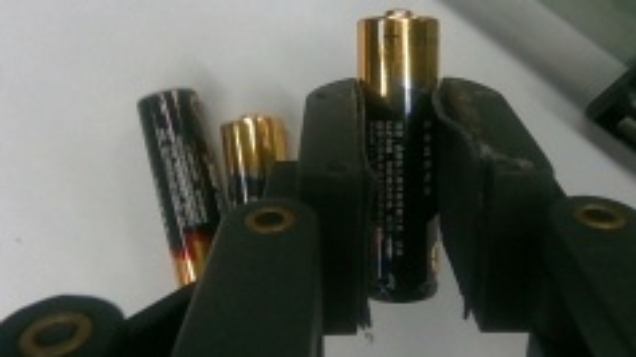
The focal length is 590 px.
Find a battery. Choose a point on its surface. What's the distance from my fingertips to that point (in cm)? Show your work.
Where the fingertips would meet: pixel (402, 176), depth ≈ 11.2 cm
Battery: pixel (183, 175), depth ≈ 13.0 cm
Ahead = object depth − fingertip depth = 13.0 − 11.2 = 1.8 cm
Right of the fingertips ≈ -4.7 cm
Down from the fingertips ≈ 0.1 cm
Distance = √(ahead² + right² + down²) = √(1.8² + (-4.7)² + 0.1²) = 5.0 cm
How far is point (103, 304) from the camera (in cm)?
6.4
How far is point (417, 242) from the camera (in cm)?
10.0
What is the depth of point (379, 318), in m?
0.135
